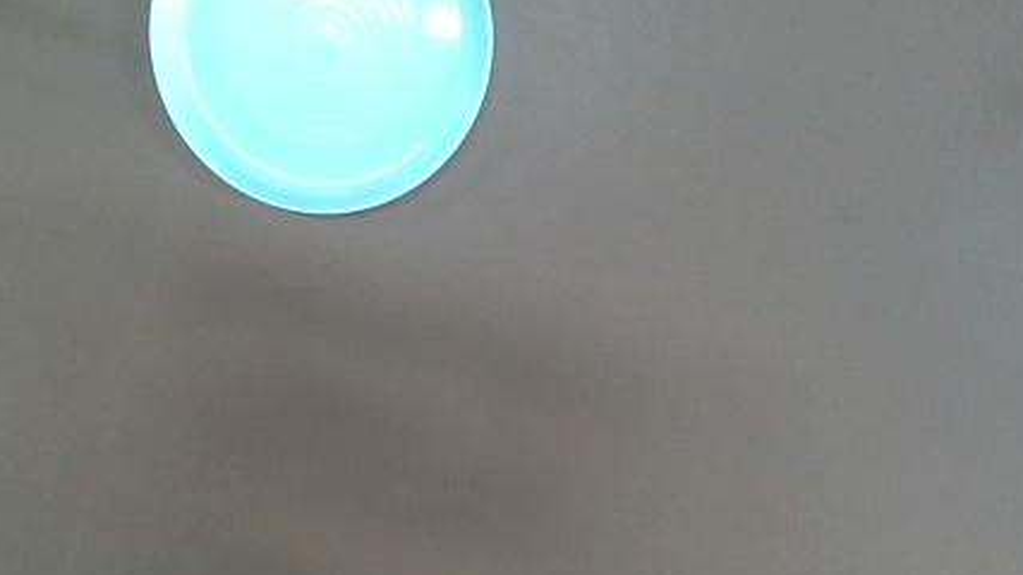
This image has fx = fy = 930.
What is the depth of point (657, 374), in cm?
56.4
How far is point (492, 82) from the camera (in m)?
0.521
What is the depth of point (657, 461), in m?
0.578
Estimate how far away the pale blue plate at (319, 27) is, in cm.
50.4
